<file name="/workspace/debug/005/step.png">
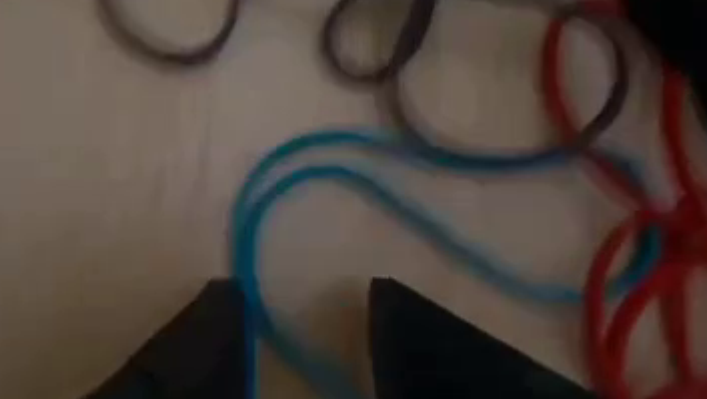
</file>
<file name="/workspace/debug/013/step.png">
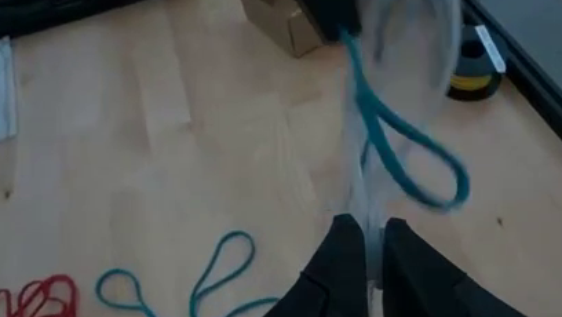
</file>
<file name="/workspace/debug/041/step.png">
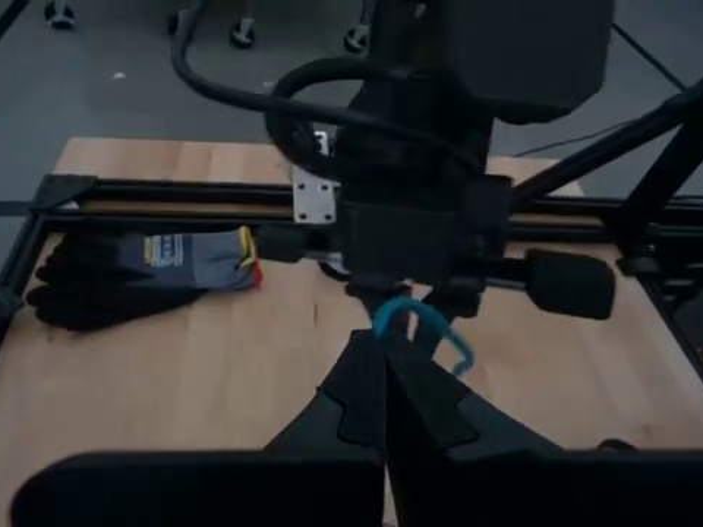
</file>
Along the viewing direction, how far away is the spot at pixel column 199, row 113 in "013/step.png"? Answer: ~0.451 m
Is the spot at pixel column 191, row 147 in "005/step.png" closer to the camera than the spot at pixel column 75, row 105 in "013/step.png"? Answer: Yes
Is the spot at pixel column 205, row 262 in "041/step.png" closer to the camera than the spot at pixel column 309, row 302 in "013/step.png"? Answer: No
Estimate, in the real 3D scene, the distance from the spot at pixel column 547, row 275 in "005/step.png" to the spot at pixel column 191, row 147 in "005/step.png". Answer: ~0.067 m
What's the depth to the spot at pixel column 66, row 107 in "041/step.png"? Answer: ~1.907 m
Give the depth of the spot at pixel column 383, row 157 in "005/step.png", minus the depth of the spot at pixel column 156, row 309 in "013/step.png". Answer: -0.227 m
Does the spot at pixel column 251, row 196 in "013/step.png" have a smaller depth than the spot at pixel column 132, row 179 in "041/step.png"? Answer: Yes
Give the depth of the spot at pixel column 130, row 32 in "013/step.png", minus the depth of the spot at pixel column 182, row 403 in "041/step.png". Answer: 0.124 m
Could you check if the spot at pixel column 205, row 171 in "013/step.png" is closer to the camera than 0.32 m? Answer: No
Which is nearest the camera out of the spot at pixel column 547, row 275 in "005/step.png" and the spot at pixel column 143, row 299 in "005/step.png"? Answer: The spot at pixel column 143, row 299 in "005/step.png"
